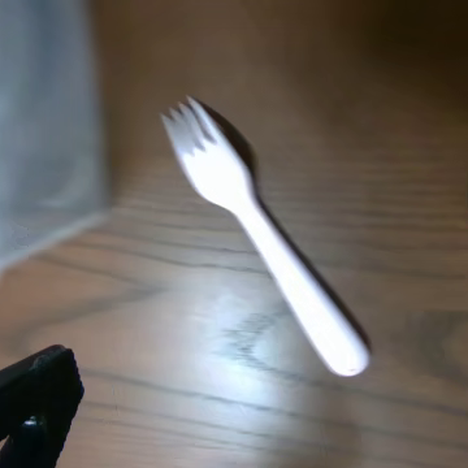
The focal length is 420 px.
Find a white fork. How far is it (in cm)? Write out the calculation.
Position in the image: (216, 170)
Edges: (174, 109), (352, 374)
Size in the image = √((352 - 174)² + (374 - 109)²) = 319 px
True size ≈ 16.1 cm
Distance = focal length · true size / size in the image = 420 · 16.1 / 319 = 21.2 cm
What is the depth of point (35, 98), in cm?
21.3
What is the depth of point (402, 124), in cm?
19.0
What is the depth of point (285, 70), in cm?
19.3
